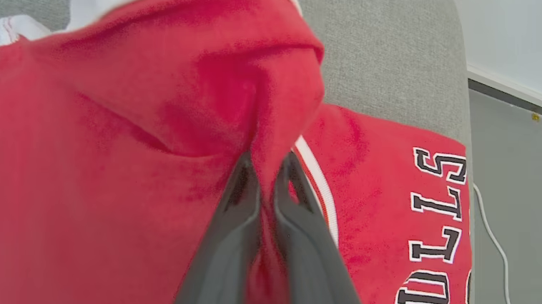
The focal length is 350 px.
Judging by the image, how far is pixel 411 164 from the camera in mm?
270

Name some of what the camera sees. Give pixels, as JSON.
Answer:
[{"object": "garment", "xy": [107, 152]}, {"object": "white cable", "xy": [505, 264]}]

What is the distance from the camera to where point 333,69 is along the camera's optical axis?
277 mm

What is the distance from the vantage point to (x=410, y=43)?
1.076 ft

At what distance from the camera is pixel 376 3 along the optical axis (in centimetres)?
32.1

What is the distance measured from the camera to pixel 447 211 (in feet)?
0.888

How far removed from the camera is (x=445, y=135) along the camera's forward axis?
0.314 metres

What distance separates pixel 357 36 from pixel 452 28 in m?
0.140

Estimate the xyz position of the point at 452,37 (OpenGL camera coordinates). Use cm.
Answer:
(19.3, 12.2, -36.3)

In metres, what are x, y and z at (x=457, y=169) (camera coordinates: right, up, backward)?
(0.156, -0.014, -0.289)

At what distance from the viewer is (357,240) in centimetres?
23.9

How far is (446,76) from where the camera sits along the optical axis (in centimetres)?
33.9

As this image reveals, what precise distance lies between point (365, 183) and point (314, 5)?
14.9 cm
